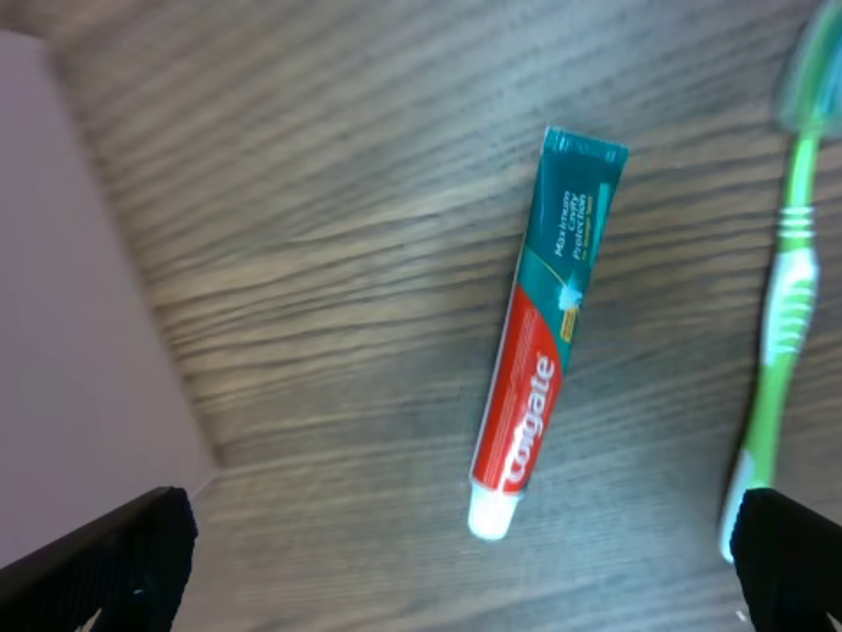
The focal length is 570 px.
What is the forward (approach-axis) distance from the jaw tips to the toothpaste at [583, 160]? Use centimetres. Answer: 10.8 centimetres forward.
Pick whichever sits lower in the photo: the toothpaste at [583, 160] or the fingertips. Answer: The fingertips are lower in the photo.
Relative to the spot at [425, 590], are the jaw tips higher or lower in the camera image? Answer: The jaw tips are higher in the camera image.
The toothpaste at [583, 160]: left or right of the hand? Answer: Hmm, right.
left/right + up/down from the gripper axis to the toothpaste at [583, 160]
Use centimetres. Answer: Move the gripper 3.9 centimetres right and 4.1 centimetres up.
